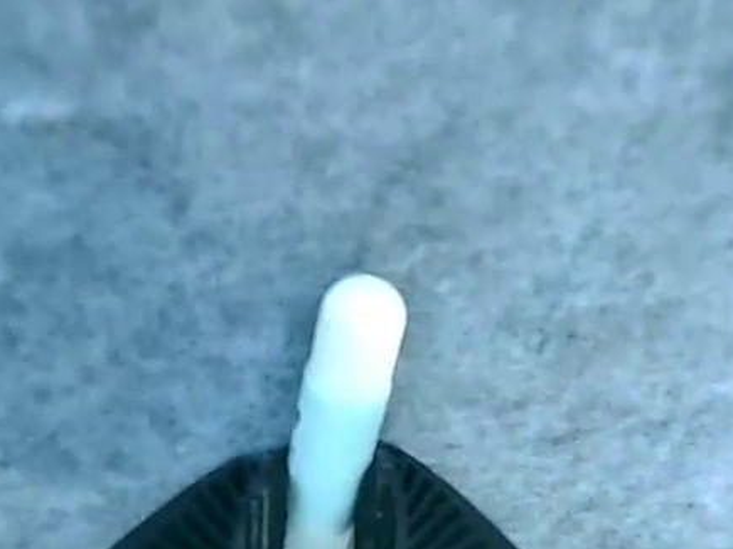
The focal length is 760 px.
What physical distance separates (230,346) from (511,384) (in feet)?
0.158

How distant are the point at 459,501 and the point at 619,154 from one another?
0.179 ft

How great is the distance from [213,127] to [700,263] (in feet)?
0.252

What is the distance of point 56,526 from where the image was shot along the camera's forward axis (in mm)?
137

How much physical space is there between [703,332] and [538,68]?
56mm

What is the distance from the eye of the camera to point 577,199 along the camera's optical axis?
0.367ft

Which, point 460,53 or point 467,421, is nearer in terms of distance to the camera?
point 460,53

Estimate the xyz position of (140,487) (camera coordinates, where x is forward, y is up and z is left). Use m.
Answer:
(0.133, -0.038, 0.040)

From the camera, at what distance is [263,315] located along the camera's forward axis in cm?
11.7

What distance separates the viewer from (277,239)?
11.1 cm

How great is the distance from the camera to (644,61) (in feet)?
0.335

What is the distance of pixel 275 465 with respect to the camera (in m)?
0.121

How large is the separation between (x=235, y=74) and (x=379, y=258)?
0.033 metres

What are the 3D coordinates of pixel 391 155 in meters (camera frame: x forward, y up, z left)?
(0.106, 0.016, -0.003)

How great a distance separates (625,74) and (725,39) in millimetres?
13

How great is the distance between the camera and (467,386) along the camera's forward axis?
0.129 meters

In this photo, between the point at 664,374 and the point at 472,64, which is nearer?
the point at 472,64

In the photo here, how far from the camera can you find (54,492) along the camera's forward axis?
13.2 centimetres

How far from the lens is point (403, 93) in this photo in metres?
0.101

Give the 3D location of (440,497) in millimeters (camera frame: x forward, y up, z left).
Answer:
(109, -33, -11)
